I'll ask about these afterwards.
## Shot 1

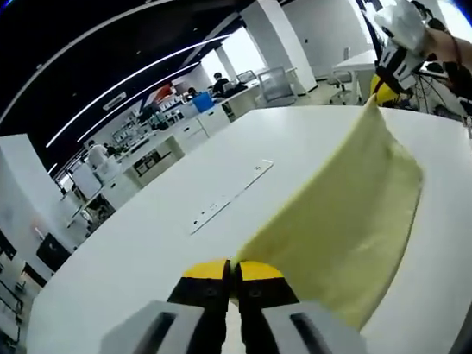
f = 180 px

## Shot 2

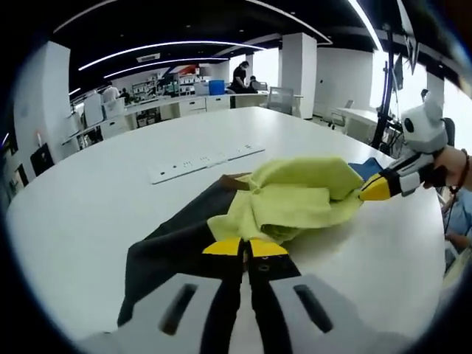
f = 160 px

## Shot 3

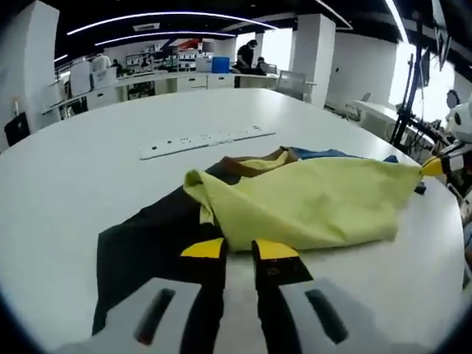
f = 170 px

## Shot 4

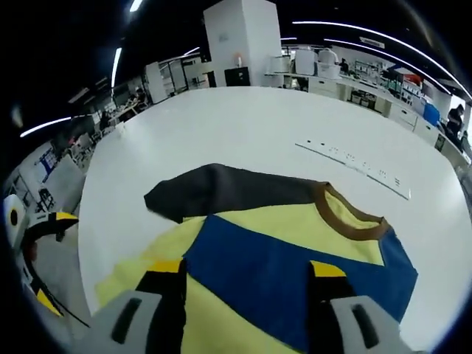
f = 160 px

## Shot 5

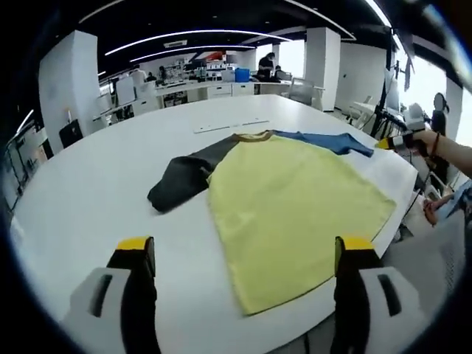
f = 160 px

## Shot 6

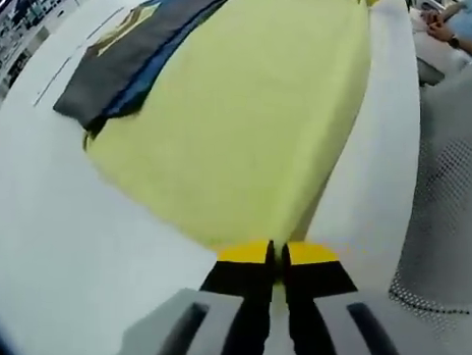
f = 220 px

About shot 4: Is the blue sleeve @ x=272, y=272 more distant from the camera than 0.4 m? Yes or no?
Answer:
No
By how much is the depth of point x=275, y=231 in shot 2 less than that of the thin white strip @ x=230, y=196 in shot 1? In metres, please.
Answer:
0.33 m
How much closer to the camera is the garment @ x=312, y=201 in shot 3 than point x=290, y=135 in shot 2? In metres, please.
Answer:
0.34 m
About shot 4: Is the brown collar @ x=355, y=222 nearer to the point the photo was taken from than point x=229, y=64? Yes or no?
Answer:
Yes
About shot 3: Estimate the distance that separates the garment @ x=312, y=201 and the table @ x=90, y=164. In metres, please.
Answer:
0.36 m
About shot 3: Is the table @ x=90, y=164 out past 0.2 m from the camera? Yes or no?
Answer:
Yes
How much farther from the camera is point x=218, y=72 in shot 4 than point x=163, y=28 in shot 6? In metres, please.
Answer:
2.12 m
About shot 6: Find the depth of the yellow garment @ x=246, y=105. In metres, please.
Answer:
0.16 m
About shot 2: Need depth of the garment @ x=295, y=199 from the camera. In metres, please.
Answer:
0.17 m
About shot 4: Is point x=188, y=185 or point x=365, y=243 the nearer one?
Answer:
Point x=365, y=243
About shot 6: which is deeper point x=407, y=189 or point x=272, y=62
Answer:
Point x=272, y=62
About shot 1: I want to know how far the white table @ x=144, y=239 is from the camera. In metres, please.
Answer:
0.49 m
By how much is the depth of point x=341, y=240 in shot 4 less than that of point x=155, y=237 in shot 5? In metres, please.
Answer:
0.04 m
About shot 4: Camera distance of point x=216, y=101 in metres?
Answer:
0.73 m
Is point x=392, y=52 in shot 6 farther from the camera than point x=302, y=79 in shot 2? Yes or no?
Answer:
No
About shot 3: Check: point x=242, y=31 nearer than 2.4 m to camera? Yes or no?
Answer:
No
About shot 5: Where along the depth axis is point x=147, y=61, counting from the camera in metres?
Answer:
4.22 m
